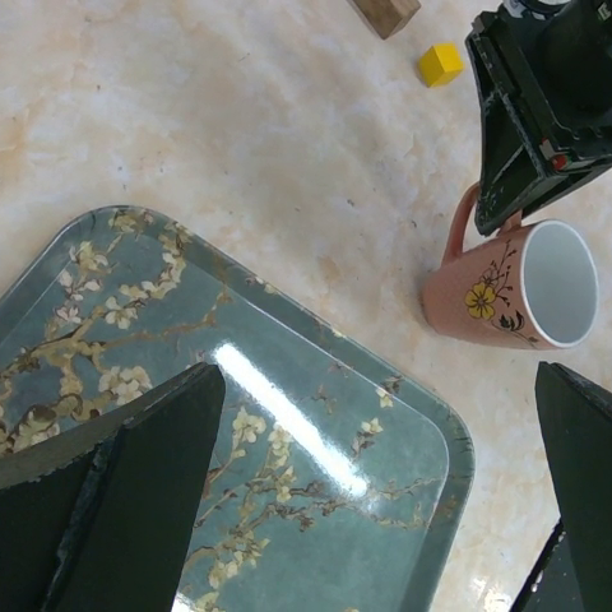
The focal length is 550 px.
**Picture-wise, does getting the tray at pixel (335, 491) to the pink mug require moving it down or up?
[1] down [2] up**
[2] up

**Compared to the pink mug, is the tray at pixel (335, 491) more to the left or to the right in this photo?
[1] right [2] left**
[2] left

